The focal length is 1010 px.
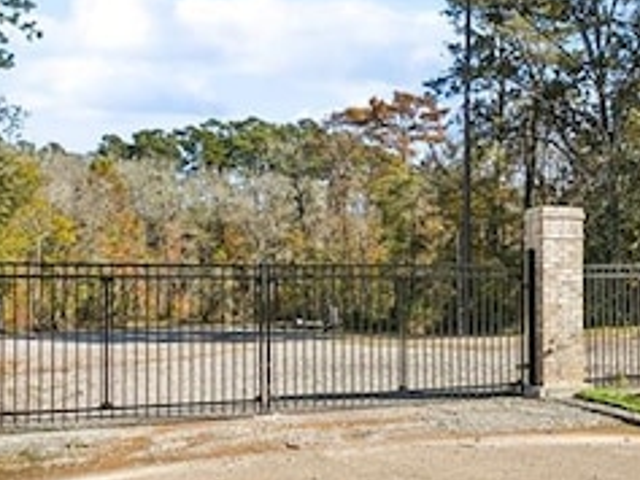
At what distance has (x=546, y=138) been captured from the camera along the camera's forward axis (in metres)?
31.7

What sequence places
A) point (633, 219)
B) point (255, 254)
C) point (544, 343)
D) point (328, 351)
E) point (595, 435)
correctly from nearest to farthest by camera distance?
1. point (595, 435)
2. point (544, 343)
3. point (328, 351)
4. point (633, 219)
5. point (255, 254)

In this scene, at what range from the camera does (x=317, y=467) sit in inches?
340

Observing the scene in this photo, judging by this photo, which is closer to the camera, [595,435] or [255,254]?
[595,435]

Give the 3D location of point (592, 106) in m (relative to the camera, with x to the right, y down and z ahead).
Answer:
(8.56, -4.23, 30.75)

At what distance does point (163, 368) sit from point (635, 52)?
59.4 ft

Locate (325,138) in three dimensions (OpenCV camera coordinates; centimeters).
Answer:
(33, -411, 4149)

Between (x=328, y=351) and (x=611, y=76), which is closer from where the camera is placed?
(x=328, y=351)

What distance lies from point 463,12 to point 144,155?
1492 inches

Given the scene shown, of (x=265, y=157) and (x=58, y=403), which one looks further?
(x=265, y=157)

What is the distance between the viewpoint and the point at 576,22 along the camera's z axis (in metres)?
30.3

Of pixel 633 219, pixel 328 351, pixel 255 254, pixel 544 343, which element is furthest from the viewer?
pixel 255 254

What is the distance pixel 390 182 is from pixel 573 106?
310 inches

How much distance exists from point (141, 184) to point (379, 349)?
26.3m

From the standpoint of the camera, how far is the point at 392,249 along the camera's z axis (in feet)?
117

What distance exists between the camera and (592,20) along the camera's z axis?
98.5 ft

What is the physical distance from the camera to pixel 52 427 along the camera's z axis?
11.1 metres

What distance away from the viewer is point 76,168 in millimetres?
46947

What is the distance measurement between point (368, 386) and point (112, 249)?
28.3 meters

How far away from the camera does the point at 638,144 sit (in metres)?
27.5

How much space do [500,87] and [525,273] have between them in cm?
1934

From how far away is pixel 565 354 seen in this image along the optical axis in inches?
493

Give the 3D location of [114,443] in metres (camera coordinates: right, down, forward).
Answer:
(-1.88, 1.93, 10.17)
